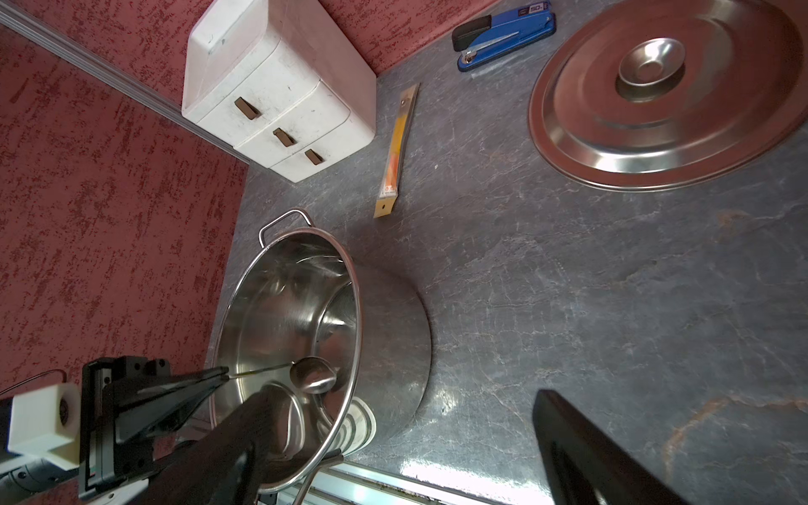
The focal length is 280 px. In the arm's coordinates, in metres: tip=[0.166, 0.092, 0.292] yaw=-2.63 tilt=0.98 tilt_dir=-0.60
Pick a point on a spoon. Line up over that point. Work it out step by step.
Spoon: at (313, 376)
Where the gripper would land: (541, 382)
Offset right in the picture ~ -0.310 m
Offset up in the picture ~ 0.000 m
Picture right, in the arm's axes = (cos(yaw), sin(yaw)) = (cos(-2.63), sin(-2.63)) = (-0.872, -0.490)
Picture up, in the arm's axes = (-sin(yaw), cos(yaw)) = (0.490, -0.872)
Move = offset right * picture right + offset up * picture up = -0.310 * (-0.872, -0.490) + 0.000 * (0.490, -0.872) = (0.270, 0.152) m
New position = tip + move = (0.166, 0.092) + (0.270, 0.152) = (0.436, 0.244) m
Distance to move = sqrt(0.270**2 + 0.152**2) = 0.310 m
Lined up before the move (within 0.02 m)? 0.310 >= 0.02, so no
